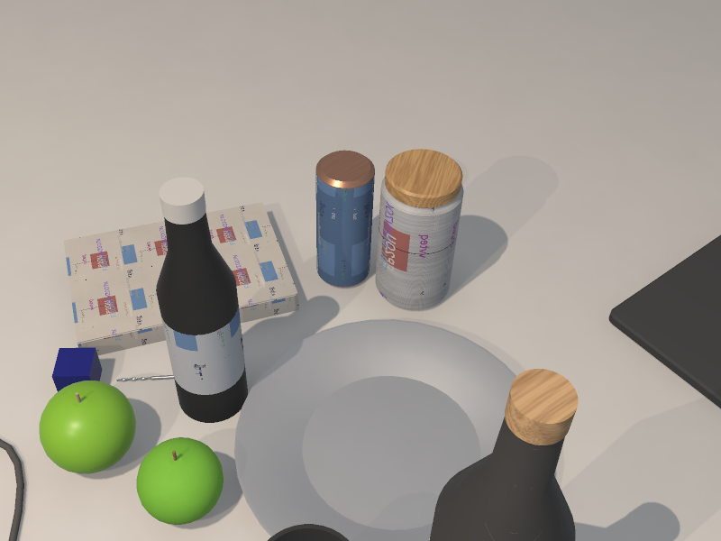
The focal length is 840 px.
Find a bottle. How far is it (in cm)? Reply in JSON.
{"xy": [199, 309], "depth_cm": 61.6}
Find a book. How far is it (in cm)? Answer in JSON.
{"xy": [134, 264], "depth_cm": 81.3}
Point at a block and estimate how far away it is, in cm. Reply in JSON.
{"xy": [76, 366], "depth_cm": 71.4}
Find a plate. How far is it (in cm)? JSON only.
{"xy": [368, 427], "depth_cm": 71.1}
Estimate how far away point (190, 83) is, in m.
1.076
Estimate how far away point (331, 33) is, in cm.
117.4
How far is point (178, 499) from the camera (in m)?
0.610
